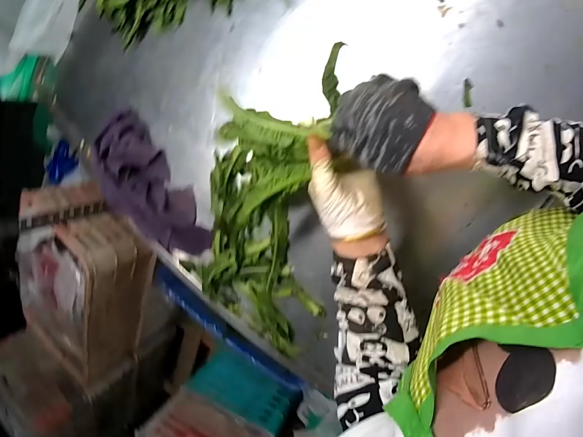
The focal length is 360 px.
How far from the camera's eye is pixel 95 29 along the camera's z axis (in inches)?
23.44

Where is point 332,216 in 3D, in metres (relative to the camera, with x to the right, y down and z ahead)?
(0.043, -0.002, 0.371)

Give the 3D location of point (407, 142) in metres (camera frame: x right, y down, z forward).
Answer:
(0.100, -0.066, 0.297)

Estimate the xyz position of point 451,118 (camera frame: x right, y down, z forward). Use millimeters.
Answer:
(147, -92, 302)

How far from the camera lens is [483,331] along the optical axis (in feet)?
0.70

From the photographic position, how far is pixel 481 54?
0.40 meters

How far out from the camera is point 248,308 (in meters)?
0.61

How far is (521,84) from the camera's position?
1.277 feet

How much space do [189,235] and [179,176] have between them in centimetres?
10.4

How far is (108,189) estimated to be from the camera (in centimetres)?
60.4

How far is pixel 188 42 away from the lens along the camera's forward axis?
1.811ft

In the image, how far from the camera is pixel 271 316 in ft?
1.95

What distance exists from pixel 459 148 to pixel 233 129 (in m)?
0.25

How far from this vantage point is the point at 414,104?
29.9 cm
